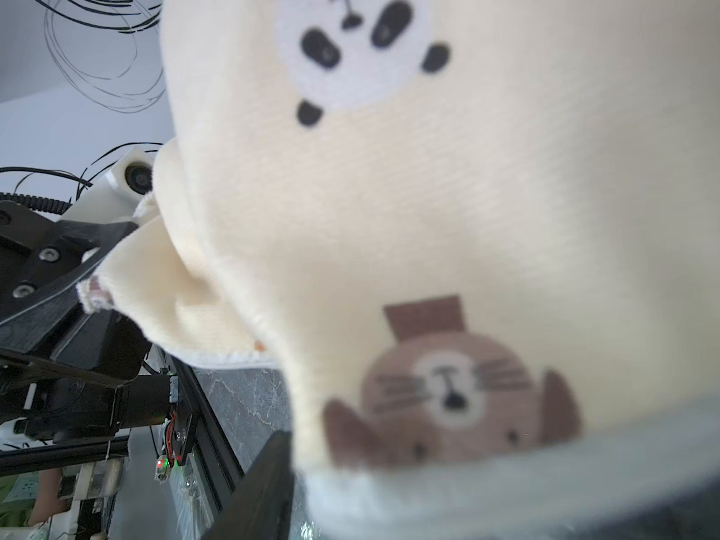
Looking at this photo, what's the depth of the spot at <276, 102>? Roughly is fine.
around 7 cm

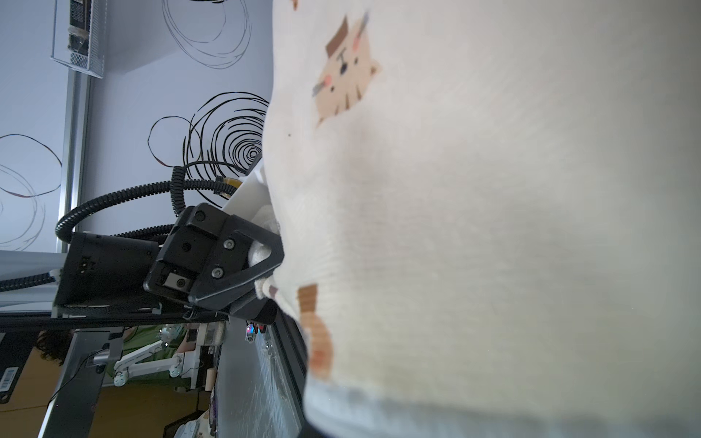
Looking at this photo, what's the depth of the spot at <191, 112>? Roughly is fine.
around 62 cm

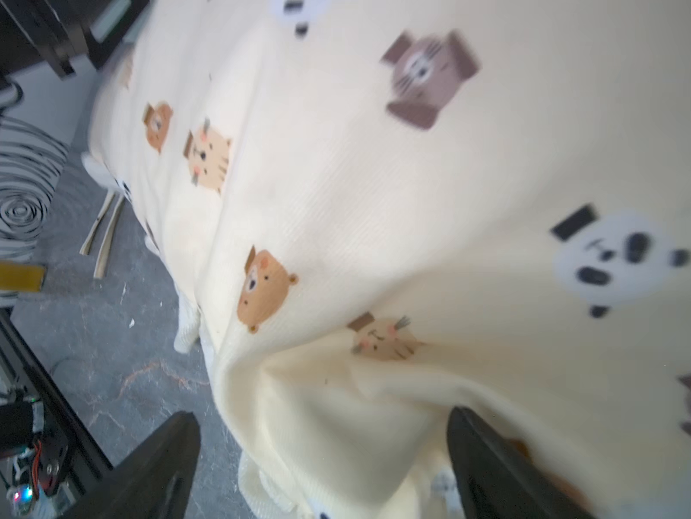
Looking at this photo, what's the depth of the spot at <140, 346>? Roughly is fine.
around 32 cm

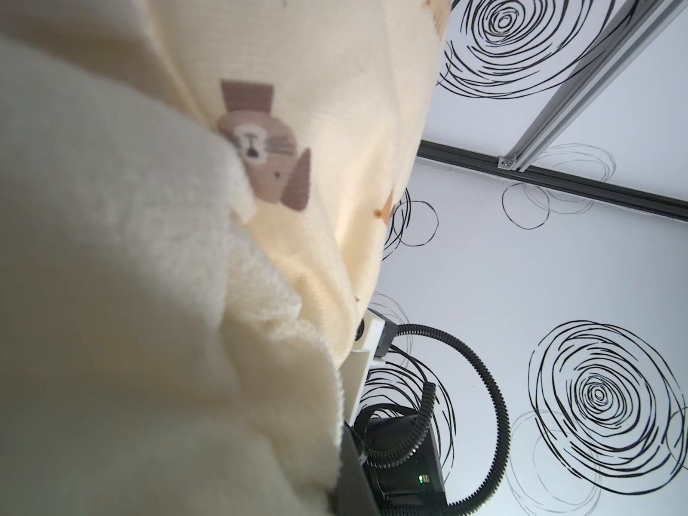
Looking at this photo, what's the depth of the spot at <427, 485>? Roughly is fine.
around 25 cm

